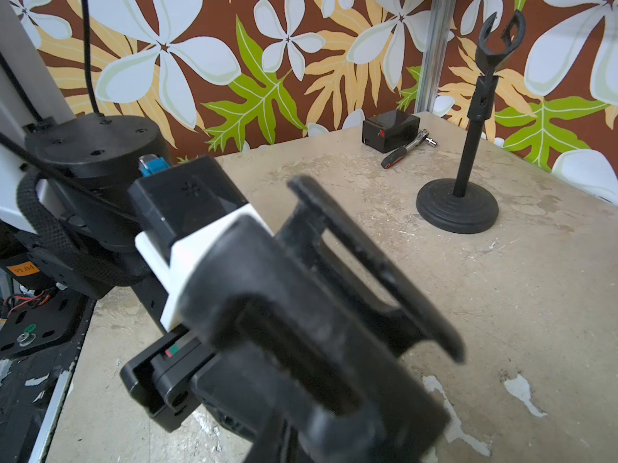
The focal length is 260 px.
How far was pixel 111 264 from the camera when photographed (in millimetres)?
180

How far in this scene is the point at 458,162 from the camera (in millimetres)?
482

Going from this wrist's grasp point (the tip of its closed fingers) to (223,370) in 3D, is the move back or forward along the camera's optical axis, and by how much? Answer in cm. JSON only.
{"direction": "forward", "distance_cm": 3.4}

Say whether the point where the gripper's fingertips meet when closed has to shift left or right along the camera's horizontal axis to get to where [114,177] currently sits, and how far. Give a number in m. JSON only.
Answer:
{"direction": "left", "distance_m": 0.107}

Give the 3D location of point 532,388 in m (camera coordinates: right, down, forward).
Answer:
(0.192, 0.125, 0.210)

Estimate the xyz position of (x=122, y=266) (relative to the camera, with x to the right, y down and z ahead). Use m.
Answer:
(-0.120, 0.021, 0.176)

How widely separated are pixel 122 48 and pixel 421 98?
67.7 centimetres

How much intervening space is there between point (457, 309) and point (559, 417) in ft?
0.341

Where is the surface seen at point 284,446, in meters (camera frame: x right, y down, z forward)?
(-0.006, 0.049, 0.064)

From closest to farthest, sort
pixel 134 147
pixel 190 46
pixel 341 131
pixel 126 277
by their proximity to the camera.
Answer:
1. pixel 134 147
2. pixel 126 277
3. pixel 190 46
4. pixel 341 131

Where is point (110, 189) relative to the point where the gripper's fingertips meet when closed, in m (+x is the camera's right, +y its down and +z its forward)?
(-0.111, -0.071, 0.049)

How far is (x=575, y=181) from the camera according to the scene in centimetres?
43.0

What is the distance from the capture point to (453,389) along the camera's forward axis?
217mm

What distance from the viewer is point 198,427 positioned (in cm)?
22.2

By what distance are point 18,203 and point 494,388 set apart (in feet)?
1.190

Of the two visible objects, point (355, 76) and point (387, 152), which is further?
point (355, 76)

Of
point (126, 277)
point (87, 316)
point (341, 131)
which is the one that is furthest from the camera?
point (341, 131)

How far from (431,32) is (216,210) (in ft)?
2.489

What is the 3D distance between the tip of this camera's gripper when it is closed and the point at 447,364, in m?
0.194

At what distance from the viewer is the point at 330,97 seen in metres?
0.636

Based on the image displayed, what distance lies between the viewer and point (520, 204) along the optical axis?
0.378 meters

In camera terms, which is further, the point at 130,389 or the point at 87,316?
the point at 87,316

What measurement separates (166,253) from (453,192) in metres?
0.394

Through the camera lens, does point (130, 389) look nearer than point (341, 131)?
Yes

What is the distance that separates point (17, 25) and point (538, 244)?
495mm

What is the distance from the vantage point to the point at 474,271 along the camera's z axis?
0.300 metres

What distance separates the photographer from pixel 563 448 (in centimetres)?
18.2
